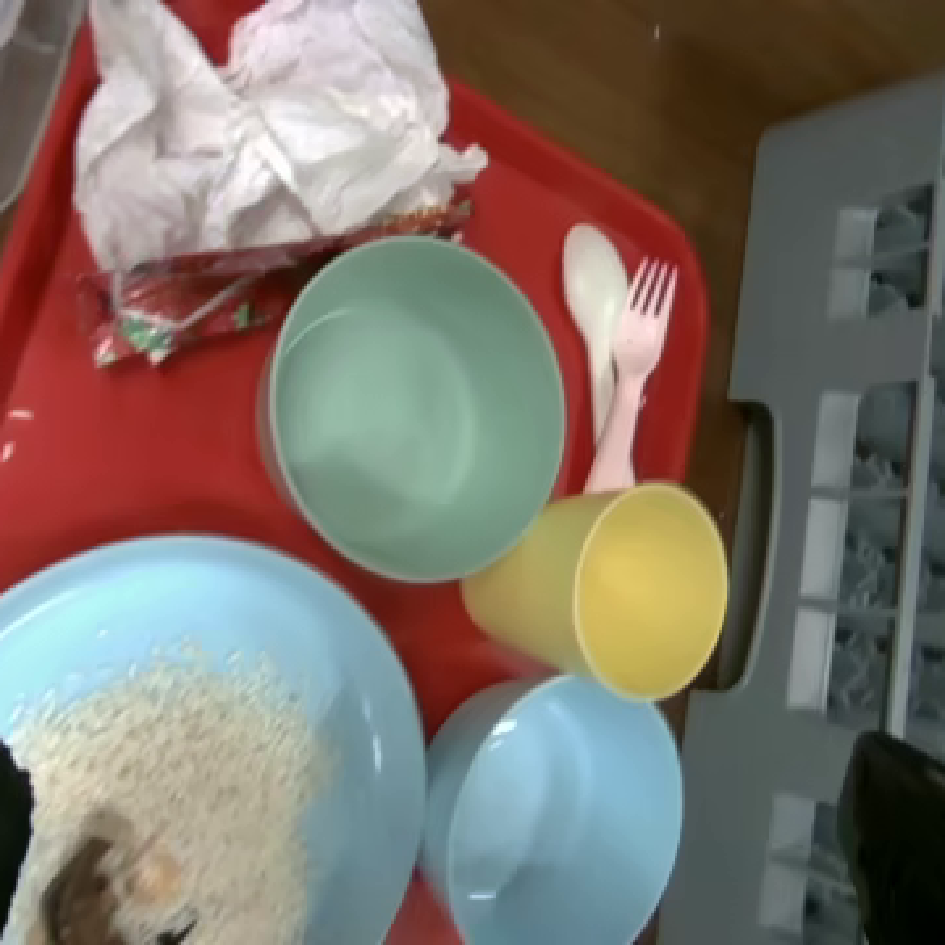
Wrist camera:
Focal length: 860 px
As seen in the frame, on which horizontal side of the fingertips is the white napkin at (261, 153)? left
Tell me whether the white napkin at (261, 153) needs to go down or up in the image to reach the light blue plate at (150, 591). down
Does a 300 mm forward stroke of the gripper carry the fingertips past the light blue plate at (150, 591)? Yes
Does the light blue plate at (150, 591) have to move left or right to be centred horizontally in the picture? right
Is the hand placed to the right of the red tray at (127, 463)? Yes
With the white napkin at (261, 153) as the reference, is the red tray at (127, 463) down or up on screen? down
